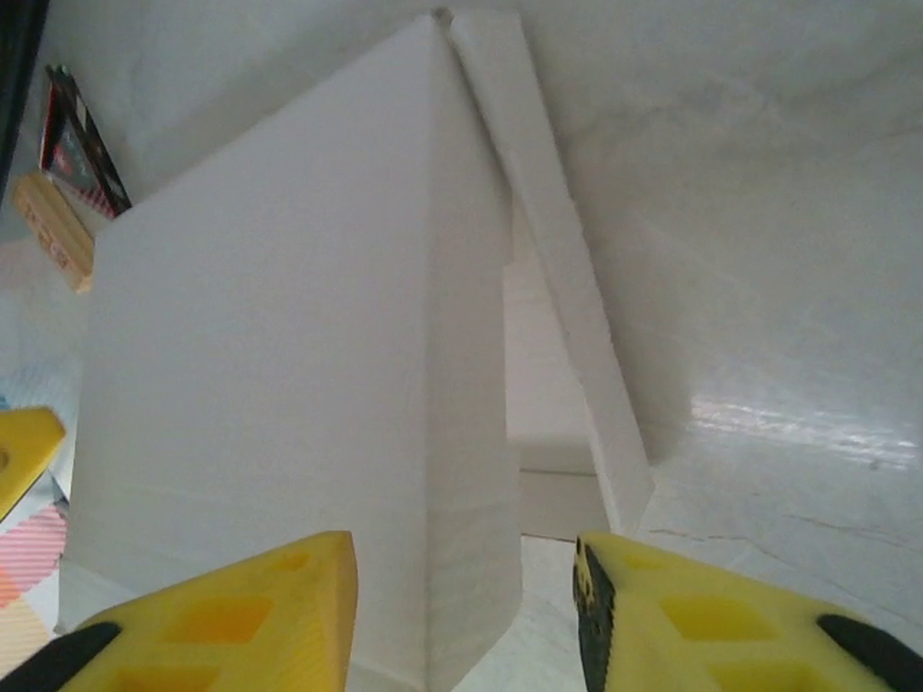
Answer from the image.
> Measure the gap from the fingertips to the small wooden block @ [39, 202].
About 0.32 metres
